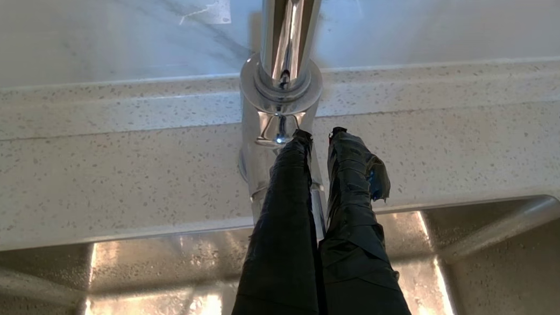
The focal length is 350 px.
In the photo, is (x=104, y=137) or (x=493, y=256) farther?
(x=493, y=256)

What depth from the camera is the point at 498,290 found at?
1.193 feet

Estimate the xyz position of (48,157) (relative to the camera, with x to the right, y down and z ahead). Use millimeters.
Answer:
(-179, 0, 267)

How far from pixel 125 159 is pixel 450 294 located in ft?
1.346

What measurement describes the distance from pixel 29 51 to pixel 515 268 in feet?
1.473

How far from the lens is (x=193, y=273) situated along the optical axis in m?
0.384

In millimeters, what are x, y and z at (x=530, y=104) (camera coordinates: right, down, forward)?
(228, -49, 325)

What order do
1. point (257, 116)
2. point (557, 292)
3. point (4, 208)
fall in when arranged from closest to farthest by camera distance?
point (257, 116) < point (4, 208) < point (557, 292)

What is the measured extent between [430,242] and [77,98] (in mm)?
385

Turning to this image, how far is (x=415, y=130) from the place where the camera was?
0.304 meters

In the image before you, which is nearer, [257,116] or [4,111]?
[257,116]

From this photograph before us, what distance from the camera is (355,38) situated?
259mm

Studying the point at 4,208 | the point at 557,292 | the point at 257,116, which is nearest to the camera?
the point at 257,116

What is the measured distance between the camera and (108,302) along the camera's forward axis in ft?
1.325

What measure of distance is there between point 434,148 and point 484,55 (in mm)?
81

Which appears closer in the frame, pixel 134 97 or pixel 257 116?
pixel 257 116

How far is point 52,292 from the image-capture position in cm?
34.2

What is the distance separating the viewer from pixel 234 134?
11.44 inches

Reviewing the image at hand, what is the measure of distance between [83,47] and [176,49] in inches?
2.37

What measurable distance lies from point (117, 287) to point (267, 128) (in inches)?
12.45

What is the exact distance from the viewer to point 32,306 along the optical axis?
0.322 meters

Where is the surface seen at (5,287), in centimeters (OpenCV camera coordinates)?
(-23.6, 11.2, 28.7)

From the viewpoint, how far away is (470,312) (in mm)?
404
